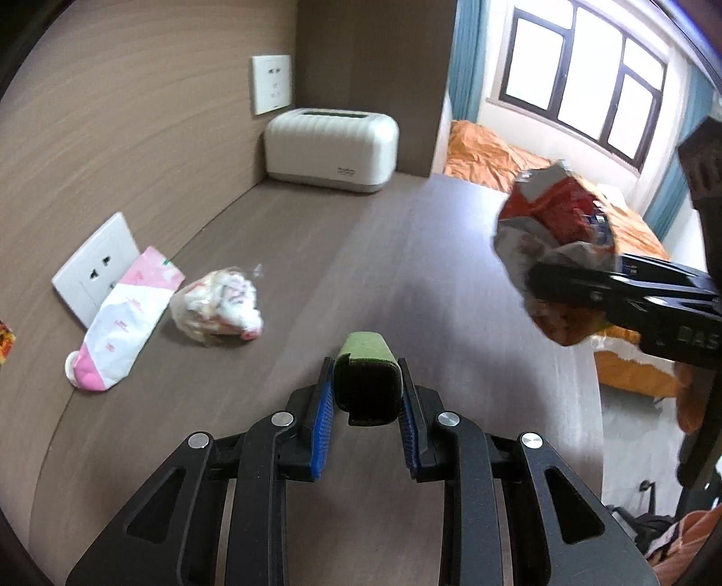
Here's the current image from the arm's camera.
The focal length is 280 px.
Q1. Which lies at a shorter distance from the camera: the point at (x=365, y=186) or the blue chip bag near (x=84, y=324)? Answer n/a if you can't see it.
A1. n/a

Q2. From the camera, how far is the point at (x=136, y=335) (centimetres)? Leave out the unit.
A2. 16.4

Q3. Point to any bag, then give the depth in centimetres. Answer n/a if you can't see it.
A3. (x=555, y=244), 11.6 cm

Q4. Does the photo show a brown desk? Yes or no?
A4. yes

Q5. Quick one: depth of the white ribbed box (centimetres)? Leave out the unit. Answer n/a if you can't see it.
A5. 30.2

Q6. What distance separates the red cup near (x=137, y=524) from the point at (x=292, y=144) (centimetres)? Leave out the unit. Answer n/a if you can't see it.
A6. n/a

